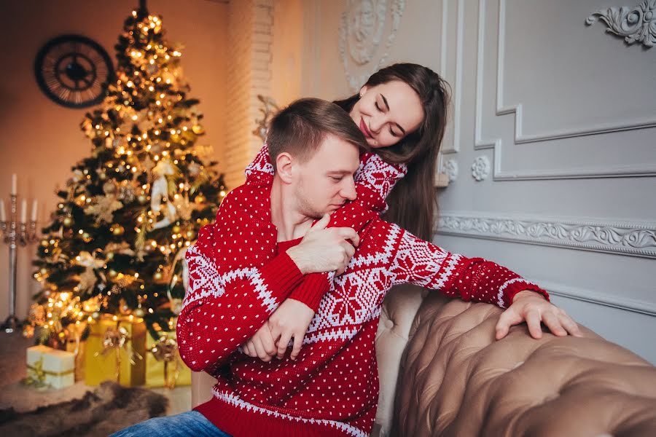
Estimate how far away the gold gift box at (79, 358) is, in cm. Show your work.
Edges: (79, 341), (77, 382)
Actual span ≈ 28.5 cm
Span in the image = √((79 - 77)² + (382 - 341)²) = 41 px
Focal length ≈ 450 px
Depth = focal length × actual span / span in the image = 450 × 28.5 / 41 = 312.8 cm
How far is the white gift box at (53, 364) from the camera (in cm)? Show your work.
Edges: (26, 367), (75, 367)
Actual span ≈ 32.3 cm
Span in the image = 75 - 26 = 49 px
Depth = focal length × actual span / span in the image = 450 × 32.3 / 49 = 296.6 cm
